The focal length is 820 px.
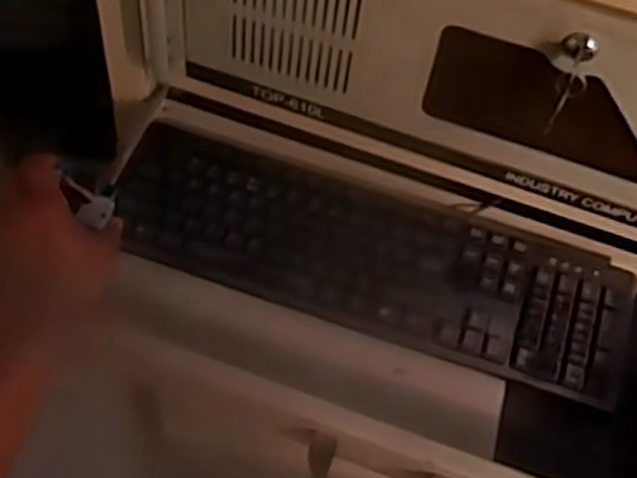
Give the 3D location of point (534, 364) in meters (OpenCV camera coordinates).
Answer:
(0.167, 0.098, 0.638)

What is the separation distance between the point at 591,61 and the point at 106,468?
1.276 meters

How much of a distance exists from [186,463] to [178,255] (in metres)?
1.010

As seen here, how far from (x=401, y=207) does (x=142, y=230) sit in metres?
0.221

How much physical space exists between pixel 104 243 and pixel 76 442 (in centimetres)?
102.9

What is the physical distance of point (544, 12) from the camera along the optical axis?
0.541 m

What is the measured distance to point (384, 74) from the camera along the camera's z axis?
2.072 ft

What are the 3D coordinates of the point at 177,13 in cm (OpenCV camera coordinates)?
(-11.3, -18.1, 65.2)

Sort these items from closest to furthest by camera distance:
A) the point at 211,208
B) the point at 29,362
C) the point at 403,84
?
the point at 29,362
the point at 403,84
the point at 211,208

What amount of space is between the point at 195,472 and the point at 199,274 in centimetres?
101.2

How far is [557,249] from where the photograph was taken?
71.1 centimetres

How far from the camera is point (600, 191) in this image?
25.47 inches

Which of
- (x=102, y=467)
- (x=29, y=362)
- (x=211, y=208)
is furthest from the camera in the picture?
(x=102, y=467)

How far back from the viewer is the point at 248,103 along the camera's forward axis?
731 millimetres

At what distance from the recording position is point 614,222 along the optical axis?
66.2 cm

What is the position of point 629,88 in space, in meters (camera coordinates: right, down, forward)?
(0.212, -0.103, 0.562)

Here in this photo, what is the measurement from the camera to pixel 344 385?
2.147ft

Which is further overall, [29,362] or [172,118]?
[172,118]

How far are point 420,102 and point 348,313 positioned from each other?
177 mm

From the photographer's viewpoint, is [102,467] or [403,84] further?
[102,467]

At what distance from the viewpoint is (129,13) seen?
2.227 feet

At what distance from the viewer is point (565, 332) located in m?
0.653
